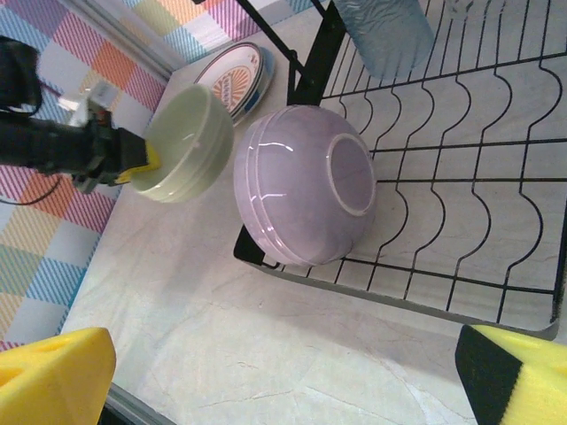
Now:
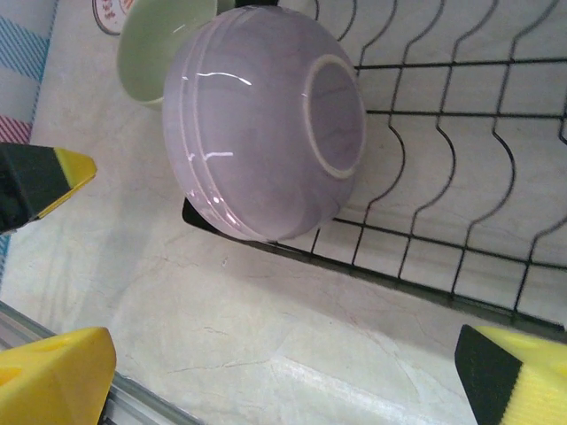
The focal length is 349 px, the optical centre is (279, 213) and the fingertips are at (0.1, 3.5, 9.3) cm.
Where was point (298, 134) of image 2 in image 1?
[323, 183]
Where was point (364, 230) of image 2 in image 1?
[376, 268]
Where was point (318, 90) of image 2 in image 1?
[337, 155]
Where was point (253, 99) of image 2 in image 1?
[294, 160]
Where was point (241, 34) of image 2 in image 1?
[288, 120]
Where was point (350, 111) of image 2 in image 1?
[362, 170]
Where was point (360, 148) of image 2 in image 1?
[370, 197]
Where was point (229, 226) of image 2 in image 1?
[276, 250]
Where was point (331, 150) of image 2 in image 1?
[347, 194]
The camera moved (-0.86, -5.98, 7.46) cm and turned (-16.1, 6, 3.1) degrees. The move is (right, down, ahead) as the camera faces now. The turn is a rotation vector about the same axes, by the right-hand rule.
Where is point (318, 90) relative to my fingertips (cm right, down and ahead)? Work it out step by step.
Match in image 1: (337, 155)
Lens distortion: small
Corrected for the turn = (337, 155) rotated by (16.1, -6, -3.1) degrees = (297, 45)
Parallax in y = 45 - 90 = -45 px
Pixels from centre = 45 - 213 = -168 px
Depth = (focal length * move down - pixels from centre * move ahead) / parallax = (349 * (-5.98) - (-168) * 7.46) / (-45) = (-2087.02 - (-1253.28)) / (-45) = -833.74 / (-45) = 18.5 cm
Right of the camera = (x - centre x) * depth / focal length = (318 - 279) * 18.5 / 349 = 2.1 cm
Down from the camera = (y - centre y) * depth / focal length = (90 - 213) * 18.5 / 349 = -6.5 cm
From the fingertips = (right, down, depth) - fingertips = (2.1, -6.5, 18.5) - (0.1, 3.5, 9.3) = (2.0, -10.0, 9.2) cm
Between the fingers? no
